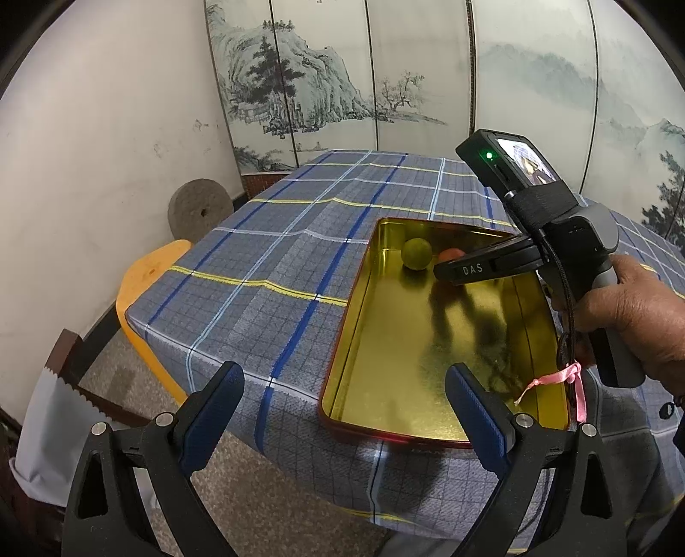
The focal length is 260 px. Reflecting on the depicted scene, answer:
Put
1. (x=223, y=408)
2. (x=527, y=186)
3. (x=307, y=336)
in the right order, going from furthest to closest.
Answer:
(x=307, y=336), (x=527, y=186), (x=223, y=408)

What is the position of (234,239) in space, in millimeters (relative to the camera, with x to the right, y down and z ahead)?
(-174, -81, 391)

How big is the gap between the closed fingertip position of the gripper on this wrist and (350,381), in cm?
8.8

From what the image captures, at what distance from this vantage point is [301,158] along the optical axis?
53.66 inches

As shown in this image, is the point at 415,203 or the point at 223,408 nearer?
the point at 223,408

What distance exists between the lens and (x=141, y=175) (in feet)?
3.34

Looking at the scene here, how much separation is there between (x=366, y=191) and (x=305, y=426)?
41.1cm

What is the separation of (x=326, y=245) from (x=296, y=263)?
0.05 metres

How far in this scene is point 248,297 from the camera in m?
0.29

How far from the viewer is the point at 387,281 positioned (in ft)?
0.95

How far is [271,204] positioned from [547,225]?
45.3 cm

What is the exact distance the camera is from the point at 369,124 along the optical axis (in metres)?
1.08

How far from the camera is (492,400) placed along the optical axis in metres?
0.08

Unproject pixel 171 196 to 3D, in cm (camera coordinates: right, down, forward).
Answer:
(-101.2, -54.8, 123.8)

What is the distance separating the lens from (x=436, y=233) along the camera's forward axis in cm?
29.0

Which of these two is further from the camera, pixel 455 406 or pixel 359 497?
pixel 359 497

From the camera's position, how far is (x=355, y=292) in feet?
0.71

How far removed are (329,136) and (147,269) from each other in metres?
1.07

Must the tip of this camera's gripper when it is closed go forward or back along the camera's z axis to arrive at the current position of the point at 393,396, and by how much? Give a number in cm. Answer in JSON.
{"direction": "forward", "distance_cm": 6.6}

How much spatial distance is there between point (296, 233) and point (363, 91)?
1.04 meters

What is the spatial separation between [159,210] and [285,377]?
1505mm

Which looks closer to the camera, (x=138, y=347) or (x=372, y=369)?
(x=372, y=369)

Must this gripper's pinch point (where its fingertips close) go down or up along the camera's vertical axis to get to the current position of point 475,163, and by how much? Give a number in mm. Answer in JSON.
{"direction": "up", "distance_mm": 123}

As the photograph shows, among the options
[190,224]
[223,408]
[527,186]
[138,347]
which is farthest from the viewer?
[190,224]

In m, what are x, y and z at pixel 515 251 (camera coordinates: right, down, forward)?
(0.106, -0.024, 0.136)

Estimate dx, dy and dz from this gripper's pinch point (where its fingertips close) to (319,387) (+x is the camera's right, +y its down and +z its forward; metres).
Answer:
(-0.020, 0.045, 0.077)

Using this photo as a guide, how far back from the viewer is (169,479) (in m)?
0.04
